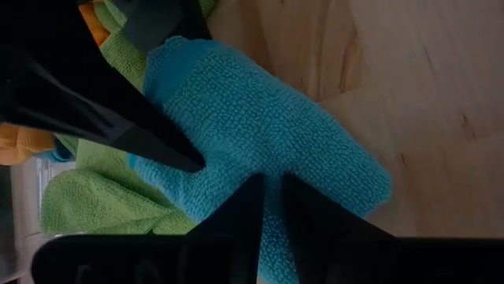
If this photo were rotated 180 degrees, would the towel at x=25, y=141 end up right of centre? Return JSON.
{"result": "yes"}
If I add a logo on one half, which half makes it overlap the part of the towel at x=25, y=141, right or left? Return JSON.
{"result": "left"}
